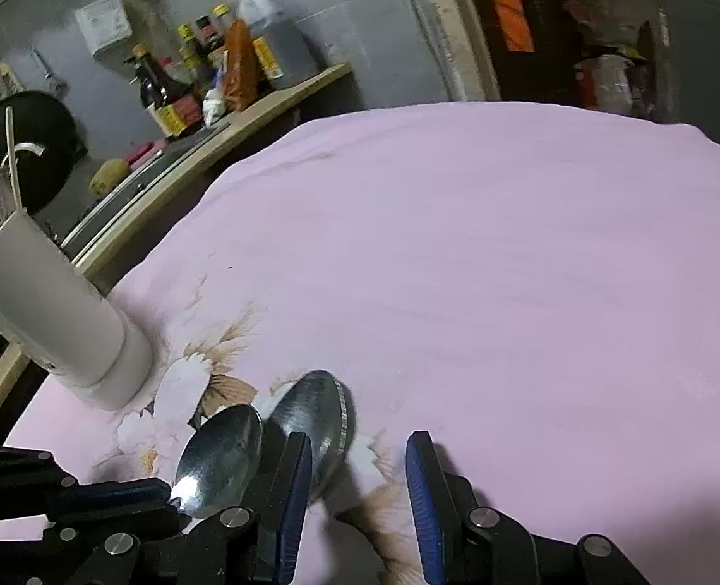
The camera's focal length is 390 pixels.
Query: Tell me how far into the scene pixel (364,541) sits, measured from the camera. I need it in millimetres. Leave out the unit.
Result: 103
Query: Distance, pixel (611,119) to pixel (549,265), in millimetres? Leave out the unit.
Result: 163
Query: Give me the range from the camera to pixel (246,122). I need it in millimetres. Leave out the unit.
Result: 573
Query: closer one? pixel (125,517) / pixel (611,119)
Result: pixel (125,517)
